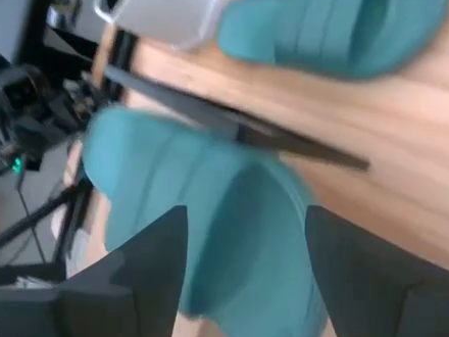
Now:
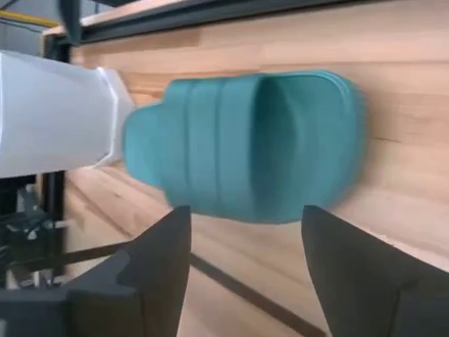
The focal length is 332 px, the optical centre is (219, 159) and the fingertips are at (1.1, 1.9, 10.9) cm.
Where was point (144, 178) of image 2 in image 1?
[234, 51]
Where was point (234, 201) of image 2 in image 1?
[332, 57]
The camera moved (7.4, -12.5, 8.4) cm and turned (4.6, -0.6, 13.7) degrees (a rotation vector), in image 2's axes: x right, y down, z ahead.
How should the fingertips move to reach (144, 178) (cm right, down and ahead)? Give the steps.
In image 1: (234, 51)
Lens distortion: small
Corrected for the turn = (234, 51) rotated by (-4.6, 0.6, -13.7) degrees = (215, 79)
Parallax in y = 79 − 178 = -99 px
Pixels from centre = 79 − 159 = -80 px
Depth = (focal length × move down − pixels from centre × move ahead) / parallax = (332 × (-12.5) − (-80) × 8.4) / (-99) = (-4150 − (-672)) / (-99) = -3478 / (-99) = 35.1 cm
Right of the camera = (x − centre x) × depth / focal length = (144 − 219) × 35.1 / 332 = -7.9 cm
Down from the camera = (y − centre y) × depth / focal length = (178 − 159) × 35.1 / 332 = 2.0 cm
From the fingertips = (right, down, depth) − fingertips = (-7.9, 2.0, 35.1) − (1.1, 1.9, 10.9) = (-9.0, 0.1, 24.2) cm
Would the fingertips close on that exact spot? no
